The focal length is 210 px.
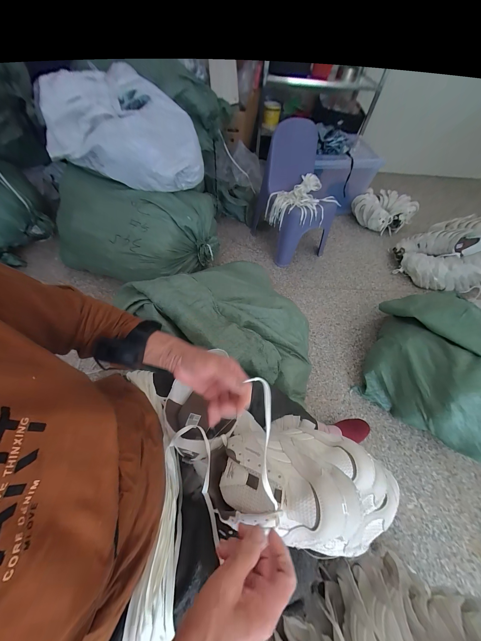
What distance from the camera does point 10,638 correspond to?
6.17 inches

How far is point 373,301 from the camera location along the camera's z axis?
116.7 centimetres

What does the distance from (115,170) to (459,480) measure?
1.806 meters

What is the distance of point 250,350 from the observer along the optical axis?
633mm

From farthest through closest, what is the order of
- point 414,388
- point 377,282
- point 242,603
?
point 377,282
point 414,388
point 242,603

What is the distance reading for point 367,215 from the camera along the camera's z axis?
1.409 m

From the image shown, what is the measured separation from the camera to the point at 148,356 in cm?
33.7

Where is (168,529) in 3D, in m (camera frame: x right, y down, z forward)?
(-0.116, 0.338, 0.346)

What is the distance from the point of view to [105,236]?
0.935 meters

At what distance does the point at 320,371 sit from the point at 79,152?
141.5 centimetres

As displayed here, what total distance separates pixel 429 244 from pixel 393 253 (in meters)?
0.175

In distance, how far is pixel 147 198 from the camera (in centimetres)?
94.0

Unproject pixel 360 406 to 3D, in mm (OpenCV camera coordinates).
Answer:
(490, 353, 877)

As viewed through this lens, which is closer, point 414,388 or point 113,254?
point 414,388

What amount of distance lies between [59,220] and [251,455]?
1.267 metres

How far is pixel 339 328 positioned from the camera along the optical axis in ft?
3.509

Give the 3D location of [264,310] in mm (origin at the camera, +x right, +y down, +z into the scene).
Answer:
(82, -35, 742)

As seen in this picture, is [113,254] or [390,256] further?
[390,256]

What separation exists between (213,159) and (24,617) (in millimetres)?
1752

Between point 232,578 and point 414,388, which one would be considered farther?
point 414,388

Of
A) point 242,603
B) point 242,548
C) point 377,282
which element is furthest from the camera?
point 377,282

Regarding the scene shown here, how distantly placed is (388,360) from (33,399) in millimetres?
984

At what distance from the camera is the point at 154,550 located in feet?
1.073
